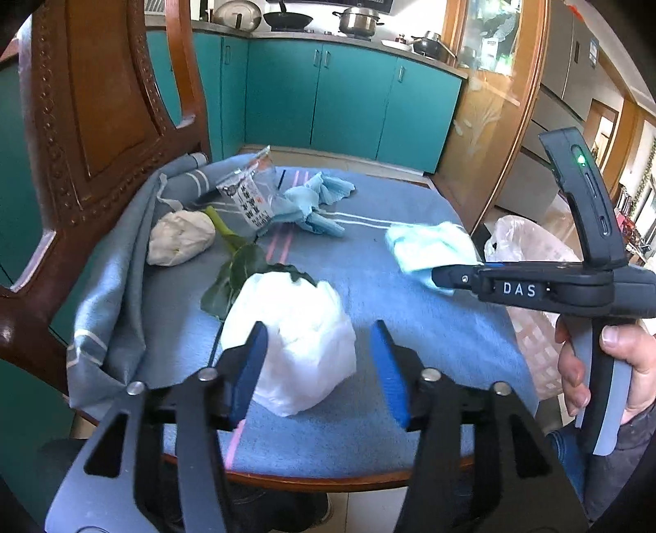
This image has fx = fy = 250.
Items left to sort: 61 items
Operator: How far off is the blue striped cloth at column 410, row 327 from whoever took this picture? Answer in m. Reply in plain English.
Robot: It's about 0.201 m away.
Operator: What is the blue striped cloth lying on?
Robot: The blue striped cloth is lying on the seat of a wooden chair.
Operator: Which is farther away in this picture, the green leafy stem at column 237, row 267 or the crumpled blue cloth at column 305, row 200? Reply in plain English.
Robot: The farther one is the crumpled blue cloth.
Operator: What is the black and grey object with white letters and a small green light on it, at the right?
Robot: It is a hand-held device marked DAS, gripped by a person's hand.
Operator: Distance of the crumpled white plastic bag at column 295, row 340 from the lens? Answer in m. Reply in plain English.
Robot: Maybe 0.121 m.
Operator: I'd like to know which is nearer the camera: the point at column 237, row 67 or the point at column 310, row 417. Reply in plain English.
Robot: That would be the point at column 310, row 417.
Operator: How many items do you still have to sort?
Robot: There are 61 items left to sort.
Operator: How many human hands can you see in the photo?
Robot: There is one human hand in view.
